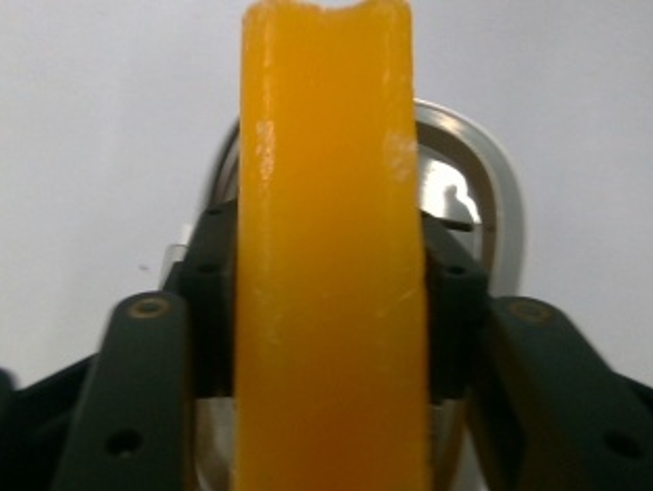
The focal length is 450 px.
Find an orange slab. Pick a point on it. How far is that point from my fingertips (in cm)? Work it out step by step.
Where the fingertips would meet: pixel (303, 231), depth ≈ 10.8 cm
Orange slab: pixel (326, 272), depth ≈ 7.5 cm
Forward = object depth − fingertip depth = 7.5 − 10.8 = -3.3 cm
Right of the fingertips ≈ 0.2 cm
Down from the fingertips ≈ 0.8 cm
Distance = √(forward² + right² + down²) = √((-3.3)² + 0.2² + 0.8²) = 3.4 cm
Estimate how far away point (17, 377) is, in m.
0.169
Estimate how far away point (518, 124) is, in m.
0.174
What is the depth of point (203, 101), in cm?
17.9
